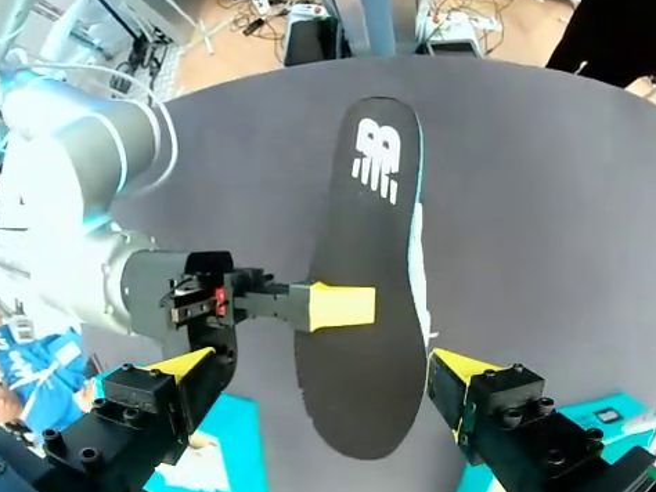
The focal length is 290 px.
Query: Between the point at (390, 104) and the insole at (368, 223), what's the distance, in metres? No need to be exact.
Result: about 0.09 m
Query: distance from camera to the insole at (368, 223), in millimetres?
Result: about 178 mm
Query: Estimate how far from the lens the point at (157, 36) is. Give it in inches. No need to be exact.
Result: about 58 in
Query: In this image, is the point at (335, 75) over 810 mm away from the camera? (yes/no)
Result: no
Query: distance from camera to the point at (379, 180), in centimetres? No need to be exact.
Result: about 18 cm
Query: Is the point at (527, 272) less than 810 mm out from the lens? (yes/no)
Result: yes
